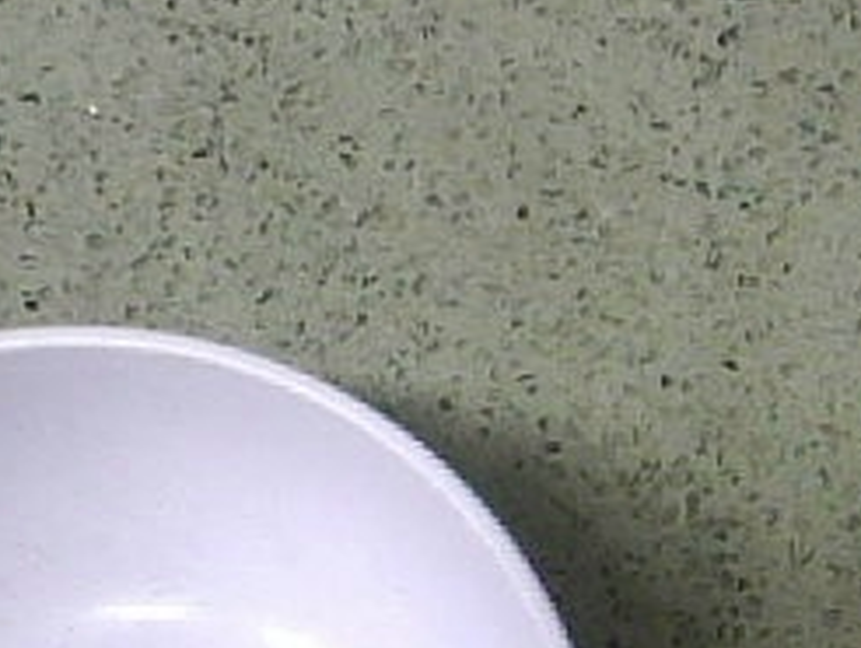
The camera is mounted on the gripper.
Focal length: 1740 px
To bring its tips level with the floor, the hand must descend 5.0 in.
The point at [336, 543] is 1.5 in above the floor.
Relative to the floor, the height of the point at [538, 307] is 0.0 in.
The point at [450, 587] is 1.9 in above the floor.
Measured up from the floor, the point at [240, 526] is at 1.3 in.
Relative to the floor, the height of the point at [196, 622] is 0.7 in.
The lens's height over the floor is 9.9 in.
